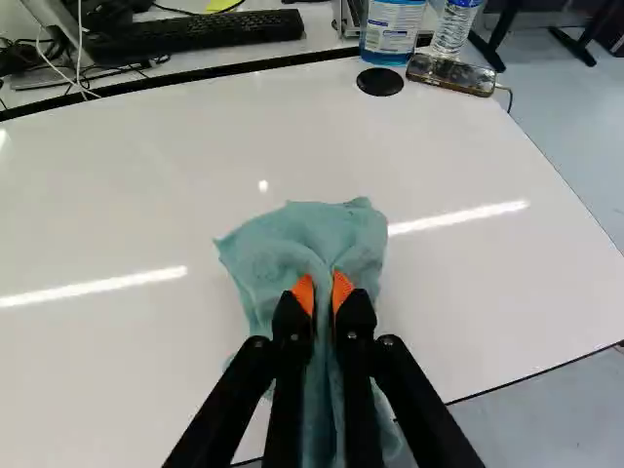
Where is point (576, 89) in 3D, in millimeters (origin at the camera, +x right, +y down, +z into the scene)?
(1957, -1176, 1686)

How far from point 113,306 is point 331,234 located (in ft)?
0.89

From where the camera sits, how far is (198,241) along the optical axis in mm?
298

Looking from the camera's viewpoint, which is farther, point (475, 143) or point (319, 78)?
point (319, 78)

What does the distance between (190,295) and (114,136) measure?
0.33 metres

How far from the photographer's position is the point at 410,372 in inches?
4.16

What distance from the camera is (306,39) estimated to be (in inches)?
19.96

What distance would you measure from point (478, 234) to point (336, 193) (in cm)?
19.5

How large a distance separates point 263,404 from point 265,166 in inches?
11.98

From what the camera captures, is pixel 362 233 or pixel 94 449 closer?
pixel 362 233

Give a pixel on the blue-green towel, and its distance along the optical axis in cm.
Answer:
(307, 234), 17.2 cm

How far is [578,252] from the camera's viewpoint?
0.29 meters

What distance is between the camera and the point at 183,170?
1.150 ft

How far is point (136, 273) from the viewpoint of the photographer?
0.28 m

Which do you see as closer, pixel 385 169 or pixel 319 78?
pixel 385 169

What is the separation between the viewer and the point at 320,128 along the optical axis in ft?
1.28

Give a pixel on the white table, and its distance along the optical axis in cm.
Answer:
(147, 195), 33.0 cm

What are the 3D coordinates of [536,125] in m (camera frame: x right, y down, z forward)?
(1.448, -0.789, 1.522)

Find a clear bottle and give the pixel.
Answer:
(456, 26)

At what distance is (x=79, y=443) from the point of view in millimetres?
204
